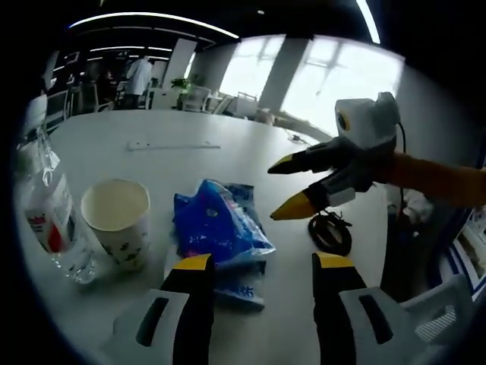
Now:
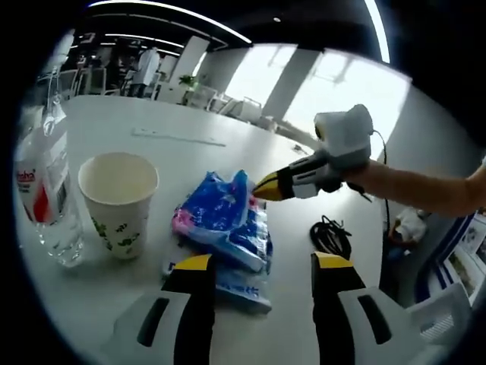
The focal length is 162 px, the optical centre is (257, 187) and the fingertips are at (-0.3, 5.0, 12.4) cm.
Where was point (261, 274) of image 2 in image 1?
[256, 274]
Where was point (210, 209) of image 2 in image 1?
[206, 220]
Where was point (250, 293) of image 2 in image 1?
[244, 293]
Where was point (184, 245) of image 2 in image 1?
[183, 254]
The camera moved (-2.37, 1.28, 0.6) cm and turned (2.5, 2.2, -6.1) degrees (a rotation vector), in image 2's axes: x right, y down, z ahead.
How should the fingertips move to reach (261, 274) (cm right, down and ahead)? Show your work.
Match in image 1: (256, 274)
Lens distortion: too large to triangulate
Depth ≈ 16.0 cm
Right of the camera ≈ 0.4 cm
Down from the camera ≈ 9.7 cm
From the fingertips = (right, down, depth) - fingertips = (0.4, 9.7, 16.0) - (-0.3, 5.0, 12.4) = (0.7, 4.7, 3.6) cm
If I closed now, would that point be between the fingertips? no
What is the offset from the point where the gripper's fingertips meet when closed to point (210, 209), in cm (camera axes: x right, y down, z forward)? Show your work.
Match in image 1: (206, 220)
Lens distortion: too large to triangulate
Depth ≈ 18.4 cm
Right of the camera ≈ -5.6 cm
Down from the camera ≈ 2.6 cm
From the fingertips = (right, down, depth) - fingertips = (-5.6, 2.6, 18.4) - (-0.3, 5.0, 12.4) = (-5.3, -2.4, 6.0) cm
If I closed now, would that point be between the fingertips? no
